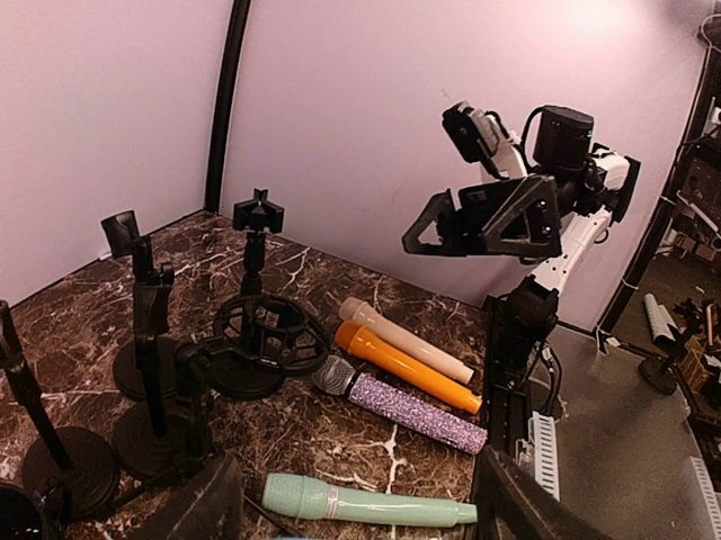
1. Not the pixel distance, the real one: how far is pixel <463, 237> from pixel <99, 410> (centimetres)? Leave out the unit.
45.5
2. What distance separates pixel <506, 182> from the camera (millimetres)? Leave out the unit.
310
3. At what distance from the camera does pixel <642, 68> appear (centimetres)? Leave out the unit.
52.7
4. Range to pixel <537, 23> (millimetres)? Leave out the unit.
572
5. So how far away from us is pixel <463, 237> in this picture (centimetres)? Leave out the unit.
37.9
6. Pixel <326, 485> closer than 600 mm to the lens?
yes
